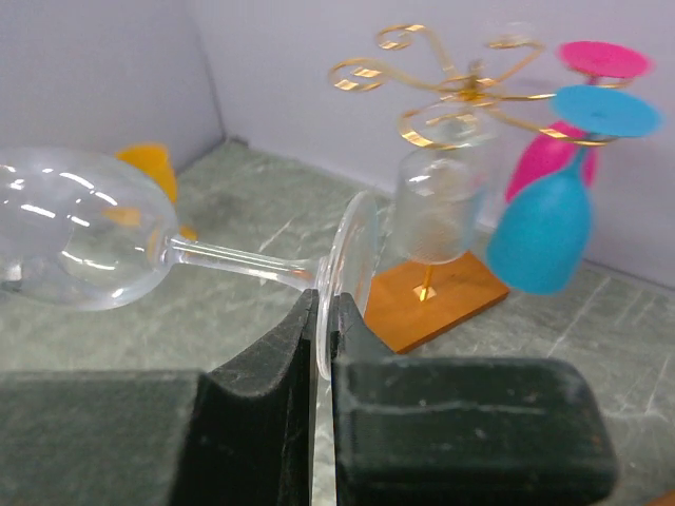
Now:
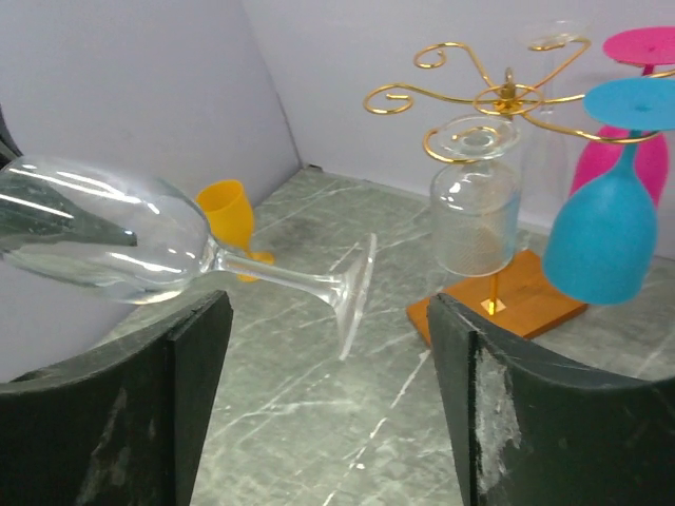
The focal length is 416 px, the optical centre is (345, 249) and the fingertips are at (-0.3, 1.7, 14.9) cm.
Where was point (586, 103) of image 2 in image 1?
[554, 103]
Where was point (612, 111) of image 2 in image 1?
[576, 113]
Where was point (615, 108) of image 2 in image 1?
[578, 110]
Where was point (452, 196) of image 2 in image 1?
[420, 182]
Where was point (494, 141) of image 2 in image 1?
[469, 131]
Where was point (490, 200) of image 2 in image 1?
[457, 189]
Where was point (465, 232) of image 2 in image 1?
[428, 219]
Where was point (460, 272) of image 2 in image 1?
[418, 259]
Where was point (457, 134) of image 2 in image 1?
[431, 119]
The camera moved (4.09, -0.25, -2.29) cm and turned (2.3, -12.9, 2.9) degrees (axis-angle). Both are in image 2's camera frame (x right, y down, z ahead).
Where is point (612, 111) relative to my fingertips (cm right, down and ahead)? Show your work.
In image 1: (576, 113)
Lens distortion: small
Without the rotation = (576, 113) rotated by (-2.3, 12.9, -2.9) degrees = (705, 94)
Parallax in x = 705 − 612 = 93 px
Pixels from centre = 705 − 345 = 360 px
Depth = (focal length × move right − pixels from centre × move ahead) ÷ parallax = (416 × 4.09 − 360 × (-2.29)) ÷ 93 = (1701.44 − (-824.4)) ÷ 93 = 2525.84 ÷ 93 = 27.2 cm
Right of the camera ≈ 17.7 cm
Down from the camera ≈ -9.2 cm
Offset = (right, down, depth) − fingertips = (17.7, -9.2, 27.2) − (-0.3, 1.7, 14.9) = (18.0, -10.9, 12.3) cm
If I closed now, would that point be between the fingertips? no
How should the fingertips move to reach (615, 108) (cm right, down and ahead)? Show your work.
In image 1: (578, 110)
Lens distortion: small
Without the rotation = (578, 110) rotated by (-2.3, 12.9, -2.9) degrees = (708, 90)
Parallax in x = 708 − 615 = 93 px
Pixels from centre = 708 − 345 = 363 px
Depth = (focal length × move right − pixels from centre × move ahead) ÷ parallax = (416 × 4.09 − 363 × (-2.29)) ÷ 93 = (1701.44 − (-831.27)) ÷ 93 = 2532.71 ÷ 93 = 27.2 cm
Right of the camera ≈ 17.9 cm
Down from the camera ≈ -9.4 cm
Offset = (right, down, depth) − fingertips = (17.9, -9.4, 27.2) − (-0.3, 1.7, 14.9) = (18.2, -11.1, 12.3) cm
If I closed now, would that point be between the fingertips? no
